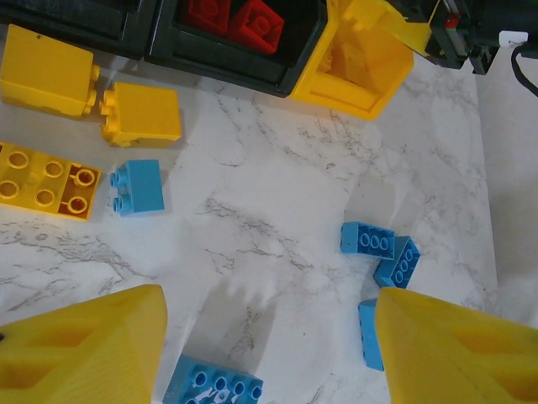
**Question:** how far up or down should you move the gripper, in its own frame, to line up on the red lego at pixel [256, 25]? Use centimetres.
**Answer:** Go 7 centimetres up.

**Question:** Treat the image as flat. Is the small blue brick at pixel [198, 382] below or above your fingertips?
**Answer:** The small blue brick at pixel [198, 382] appears below the fingertips in the image.

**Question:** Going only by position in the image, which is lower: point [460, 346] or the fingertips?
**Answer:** In the image, point [460, 346] appears lower than the fingertips.

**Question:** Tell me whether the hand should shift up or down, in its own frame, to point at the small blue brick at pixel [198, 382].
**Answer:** Go down.

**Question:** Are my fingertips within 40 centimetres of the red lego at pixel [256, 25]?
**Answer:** yes

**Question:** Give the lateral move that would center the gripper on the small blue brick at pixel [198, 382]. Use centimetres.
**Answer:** Best guess: 5 centimetres to the left.

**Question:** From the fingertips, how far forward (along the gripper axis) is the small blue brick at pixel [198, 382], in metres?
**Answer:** Roughly 0.06 metres ahead of the tips.

